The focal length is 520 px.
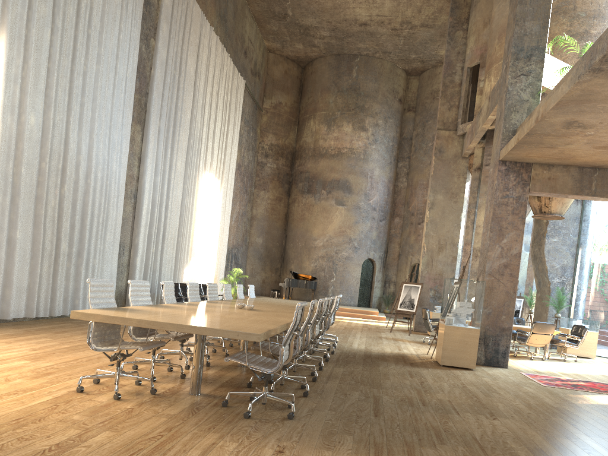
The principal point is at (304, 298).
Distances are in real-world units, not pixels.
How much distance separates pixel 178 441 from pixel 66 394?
4.97 feet

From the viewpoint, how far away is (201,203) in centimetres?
1683

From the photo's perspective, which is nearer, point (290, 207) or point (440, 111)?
point (440, 111)

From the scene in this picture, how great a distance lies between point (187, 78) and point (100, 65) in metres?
4.80

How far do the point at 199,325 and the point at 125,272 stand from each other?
9.08 metres

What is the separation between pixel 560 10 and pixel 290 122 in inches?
571

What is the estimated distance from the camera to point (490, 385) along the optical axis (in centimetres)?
762

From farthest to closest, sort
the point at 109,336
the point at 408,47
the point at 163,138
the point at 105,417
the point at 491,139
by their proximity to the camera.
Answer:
the point at 408,47
the point at 491,139
the point at 163,138
the point at 109,336
the point at 105,417

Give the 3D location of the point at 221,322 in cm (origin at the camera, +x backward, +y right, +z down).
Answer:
(-471, -74, 21)

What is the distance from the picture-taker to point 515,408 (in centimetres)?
611

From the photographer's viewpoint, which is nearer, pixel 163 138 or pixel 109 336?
pixel 109 336

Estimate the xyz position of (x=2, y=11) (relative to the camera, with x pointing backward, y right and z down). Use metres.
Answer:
(-7.66, -4.42, -4.21)

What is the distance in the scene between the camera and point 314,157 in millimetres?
23965

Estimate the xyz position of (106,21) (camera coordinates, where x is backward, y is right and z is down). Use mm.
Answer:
(-10265, -3884, -5459)

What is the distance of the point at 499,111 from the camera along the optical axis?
1014cm

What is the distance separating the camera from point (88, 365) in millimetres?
5901

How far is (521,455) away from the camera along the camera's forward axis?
4218mm

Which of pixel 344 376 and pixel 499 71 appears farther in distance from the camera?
pixel 499 71

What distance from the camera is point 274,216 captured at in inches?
980

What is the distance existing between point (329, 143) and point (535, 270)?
1110 cm

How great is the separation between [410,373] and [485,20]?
42.4ft

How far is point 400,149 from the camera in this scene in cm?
2505

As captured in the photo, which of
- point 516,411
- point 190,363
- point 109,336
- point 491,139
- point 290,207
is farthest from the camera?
point 290,207
